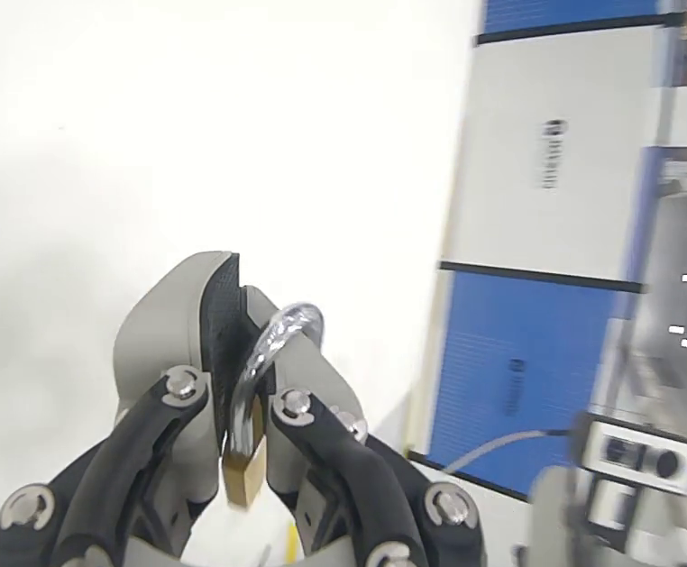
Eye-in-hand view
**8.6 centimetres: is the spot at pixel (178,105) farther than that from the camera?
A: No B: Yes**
B

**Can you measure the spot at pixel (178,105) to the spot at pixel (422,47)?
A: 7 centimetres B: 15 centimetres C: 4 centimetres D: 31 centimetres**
D

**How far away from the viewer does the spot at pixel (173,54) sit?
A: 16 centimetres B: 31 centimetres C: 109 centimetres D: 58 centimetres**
A

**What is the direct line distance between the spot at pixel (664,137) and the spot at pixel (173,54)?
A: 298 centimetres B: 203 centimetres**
A

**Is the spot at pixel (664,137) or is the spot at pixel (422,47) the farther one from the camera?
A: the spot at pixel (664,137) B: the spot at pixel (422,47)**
A

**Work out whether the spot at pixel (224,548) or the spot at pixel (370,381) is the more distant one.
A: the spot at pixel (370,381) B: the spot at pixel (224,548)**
A

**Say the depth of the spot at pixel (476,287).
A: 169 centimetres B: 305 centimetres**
B

